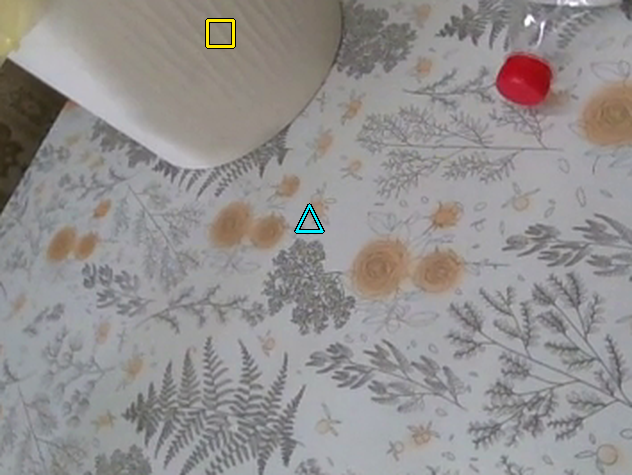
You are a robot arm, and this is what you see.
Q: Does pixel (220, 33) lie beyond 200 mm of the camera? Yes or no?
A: Yes
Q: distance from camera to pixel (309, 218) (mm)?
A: About 510 mm
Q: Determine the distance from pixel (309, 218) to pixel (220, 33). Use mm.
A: About 148 mm
